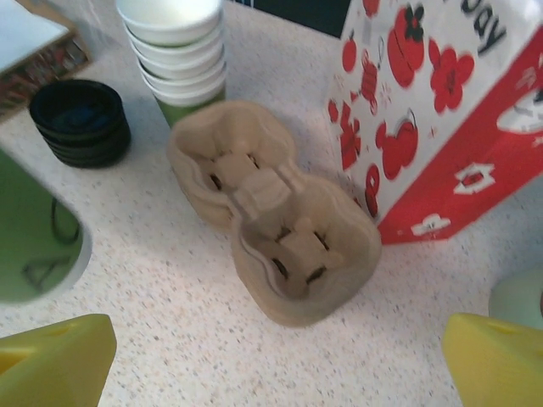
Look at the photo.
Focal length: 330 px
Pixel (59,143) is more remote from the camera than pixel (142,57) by 2.3 inches.
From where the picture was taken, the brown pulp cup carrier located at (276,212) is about 11.0 inches away.
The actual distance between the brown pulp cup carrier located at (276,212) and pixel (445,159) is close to 5.2 inches.
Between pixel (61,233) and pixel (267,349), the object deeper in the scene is pixel (267,349).
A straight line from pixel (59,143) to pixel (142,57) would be 5.5 inches long.
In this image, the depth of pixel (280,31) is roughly 21.5 inches.
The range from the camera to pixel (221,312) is 12.9 inches.
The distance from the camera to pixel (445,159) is 9.0 inches.
